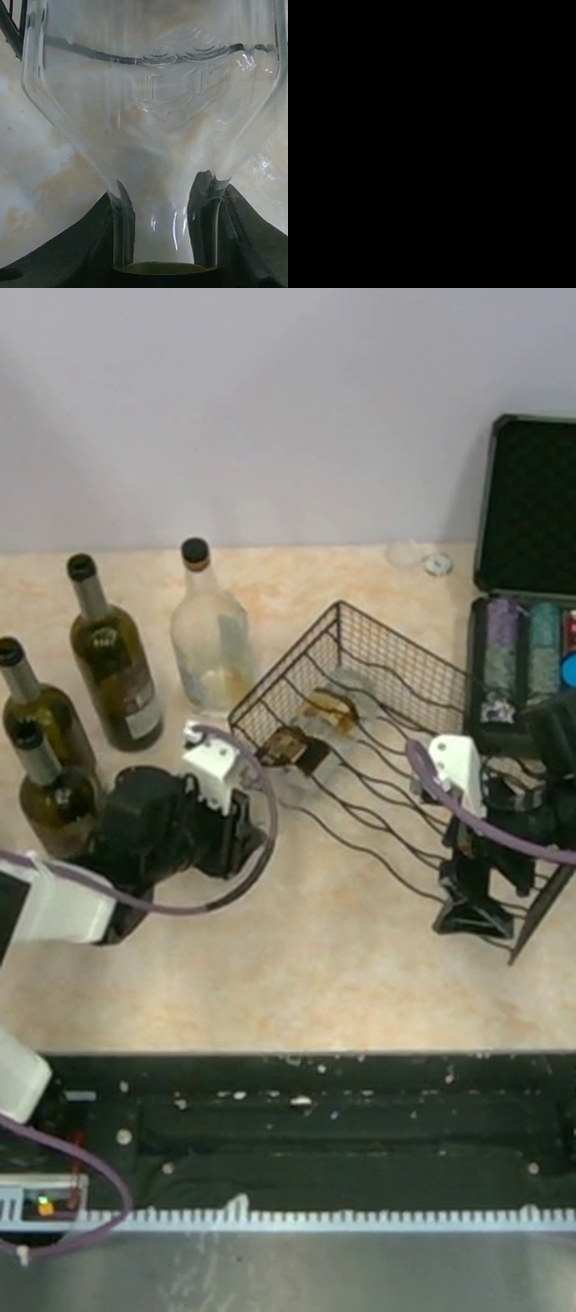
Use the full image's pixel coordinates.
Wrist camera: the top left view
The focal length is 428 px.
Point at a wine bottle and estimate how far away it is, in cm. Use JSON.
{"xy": [157, 91], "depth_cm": 10.3}
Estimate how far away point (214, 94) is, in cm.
10.3
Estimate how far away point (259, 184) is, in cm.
17.7
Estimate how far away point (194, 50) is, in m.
0.101
